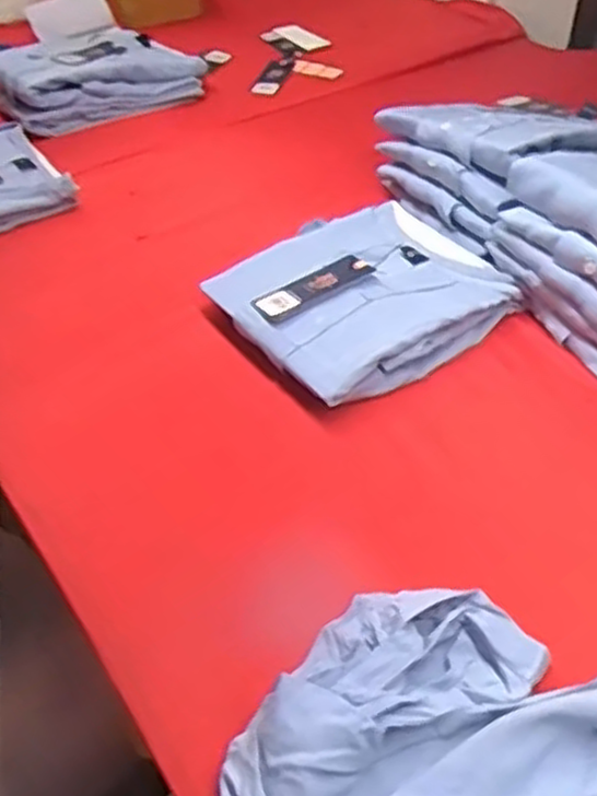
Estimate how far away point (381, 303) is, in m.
0.79
